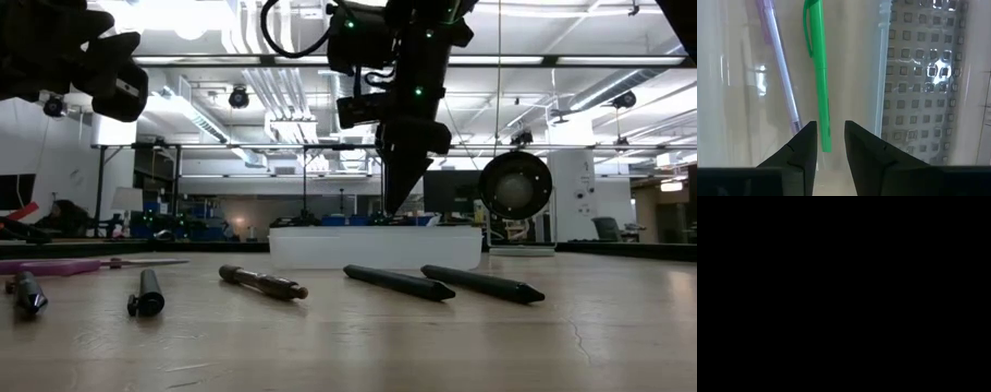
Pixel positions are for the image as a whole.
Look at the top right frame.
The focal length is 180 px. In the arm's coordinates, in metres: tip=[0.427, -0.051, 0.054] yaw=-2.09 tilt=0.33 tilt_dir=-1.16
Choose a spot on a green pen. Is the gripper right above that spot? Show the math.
Green pen: pixel (818, 78)
Where the gripper would land: (817, 115)
Error right in the image ~ 0.000 m
Error up in the image ~ 0.032 m
Image right, in the arm's axes = (cos(yaw), sin(yaw)) = (cos(-2.09), sin(-2.09)) = (-0.496, -0.868)
Image up, in the arm's axes = (-sin(yaw), cos(yaw)) = (0.868, -0.496)
Move = error right * image right + error up * image up = 0.000 * (-0.496, -0.868) + 0.032 * (0.868, -0.496) = (0.028, -0.016) m
New position = tip + move = (0.427, -0.051) + (0.028, -0.016) = (0.455, -0.067) m
Length of the move = sqrt(0.028**2 + (-0.016)**2) = 0.032 m
Lined up (within 0.02 m)? 0.032 >= 0.02, so no
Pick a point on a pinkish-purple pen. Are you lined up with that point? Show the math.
Pinkish-purple pen: pixel (783, 73)
Where the gripper would land: (817, 115)
Error right in the image ~ -0.029 m
Error up in the image ~ 0.036 m
Image right, in the arm's axes = (cos(yaw), sin(yaw)) = (cos(-2.09), sin(-2.09)) = (-0.496, -0.868)
Image up, in the arm's axes = (-sin(yaw), cos(yaw)) = (0.868, -0.496)
Move = error right * image right + error up * image up = -0.029 * (-0.496, -0.868) + 0.036 * (0.868, -0.496) = (0.046, 0.007) m
New position = tip + move = (0.427, -0.051) + (0.046, 0.007) = (0.473, -0.044) m
Length of the move = sqrt(0.046**2 + 0.007**2) = 0.047 m
Lined up (within 0.02 m)? 0.047 >= 0.02, so no
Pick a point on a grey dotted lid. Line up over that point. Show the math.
Grey dotted lid: pixel (924, 83)
Where the gripper would land: (817, 115)
Error right in the image ~ 0.116 m
Error up in the image ~ 0.028 m
Image right, in the arm's axes = (cos(yaw), sin(yaw)) = (cos(-2.09), sin(-2.09)) = (-0.496, -0.868)
Image up, in the arm's axes = (-sin(yaw), cos(yaw)) = (0.868, -0.496)
Move = error right * image right + error up * image up = 0.116 * (-0.496, -0.868) + 0.028 * (0.868, -0.496) = (-0.033, -0.115) m
New position = tip + move = (0.427, -0.051) + (-0.033, -0.115) = (0.394, -0.166) m
Length of the move = sqrt((-0.033)**2 + (-0.115)**2) = 0.120 m
Lined up before moving (within 0.02 m)? 0.120 >= 0.02, so no
